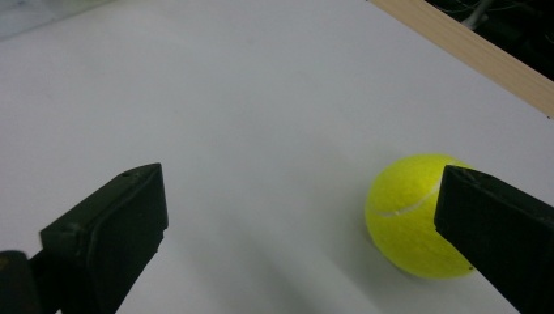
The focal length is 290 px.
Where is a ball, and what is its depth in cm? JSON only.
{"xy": [414, 216], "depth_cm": 13.4}
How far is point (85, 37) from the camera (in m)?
0.236
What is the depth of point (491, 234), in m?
0.072
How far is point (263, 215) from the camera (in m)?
0.181
